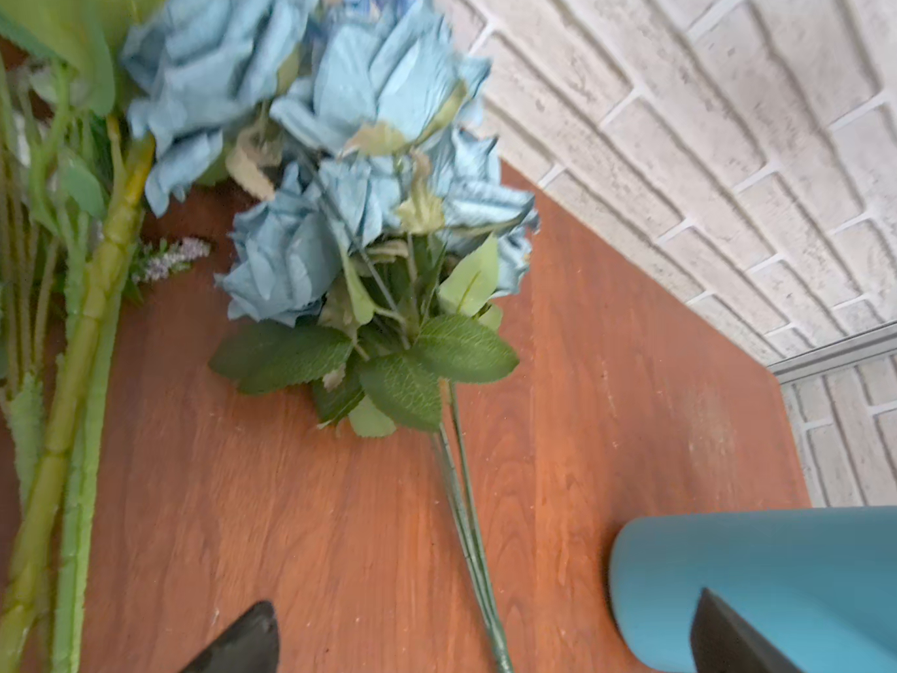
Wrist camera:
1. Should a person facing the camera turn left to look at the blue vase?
yes
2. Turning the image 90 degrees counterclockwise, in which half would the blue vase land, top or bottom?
top
